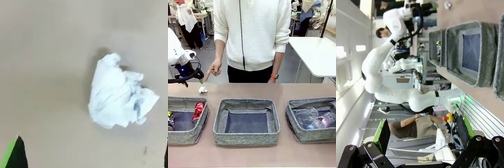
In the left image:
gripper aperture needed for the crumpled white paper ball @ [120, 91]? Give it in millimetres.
49
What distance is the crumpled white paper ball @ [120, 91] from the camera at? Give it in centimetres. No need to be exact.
19
